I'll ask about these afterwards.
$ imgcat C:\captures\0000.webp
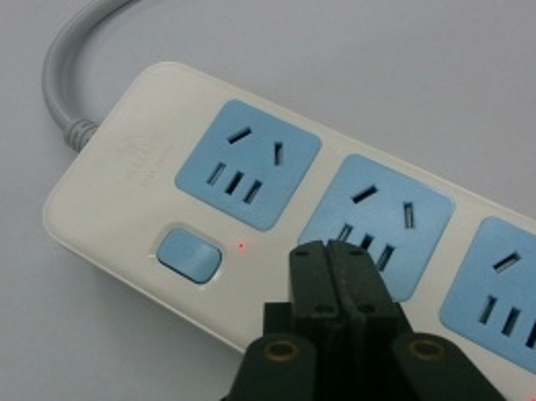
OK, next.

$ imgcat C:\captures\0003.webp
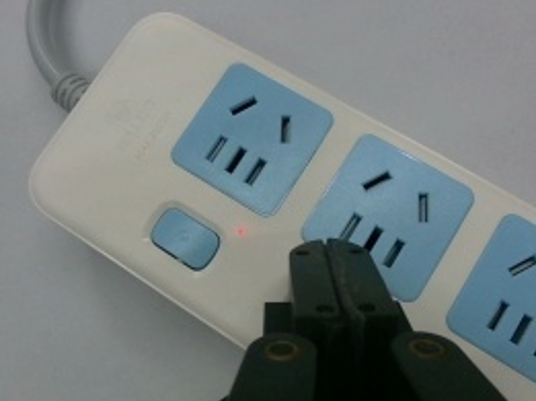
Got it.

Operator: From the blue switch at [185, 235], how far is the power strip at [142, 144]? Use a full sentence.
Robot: The distance of the blue switch at [185, 235] from the power strip at [142, 144] is about 2.9 cm.
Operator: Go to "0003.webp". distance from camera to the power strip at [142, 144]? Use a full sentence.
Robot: The camera sees the power strip at [142, 144] at a depth of 12.4 cm.
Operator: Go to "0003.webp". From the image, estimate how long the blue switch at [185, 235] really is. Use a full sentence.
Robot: A ruler laid along the blue switch at [185, 235] would read about 1.8 cm.
